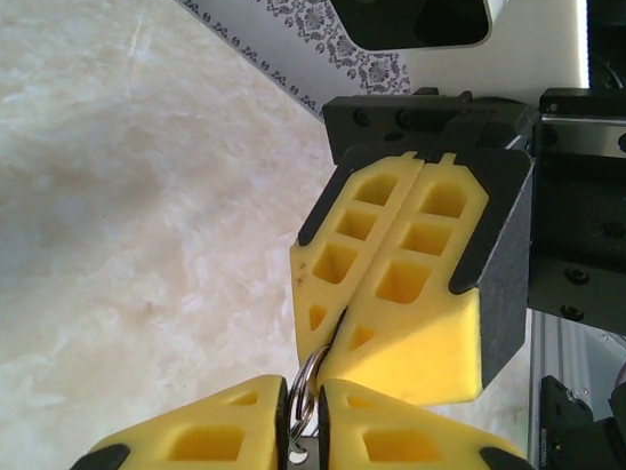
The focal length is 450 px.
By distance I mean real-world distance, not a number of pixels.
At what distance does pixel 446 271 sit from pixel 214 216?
0.337 meters

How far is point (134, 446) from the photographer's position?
6.4cm

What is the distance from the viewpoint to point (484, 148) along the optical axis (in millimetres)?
111

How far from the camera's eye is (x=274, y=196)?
1.550 ft

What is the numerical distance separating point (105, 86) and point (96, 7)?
14.1 centimetres

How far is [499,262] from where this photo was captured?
0.324 ft

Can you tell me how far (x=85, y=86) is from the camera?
42.3 centimetres

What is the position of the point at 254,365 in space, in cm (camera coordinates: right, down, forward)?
(-4.5, 9.9, 34.1)

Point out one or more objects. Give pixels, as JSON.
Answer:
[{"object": "thin silver split ring", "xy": [309, 382]}]

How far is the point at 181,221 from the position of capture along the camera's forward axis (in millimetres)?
388

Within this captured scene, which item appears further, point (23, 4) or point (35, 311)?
point (23, 4)

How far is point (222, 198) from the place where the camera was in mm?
430

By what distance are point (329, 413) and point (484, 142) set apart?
0.076 metres

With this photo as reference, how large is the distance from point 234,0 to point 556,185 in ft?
2.189

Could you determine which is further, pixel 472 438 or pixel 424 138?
pixel 424 138

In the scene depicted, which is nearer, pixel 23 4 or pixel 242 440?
pixel 242 440

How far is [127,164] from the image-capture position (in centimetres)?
39.4

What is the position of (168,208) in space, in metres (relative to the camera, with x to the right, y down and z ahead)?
(-0.126, -0.023, 0.389)
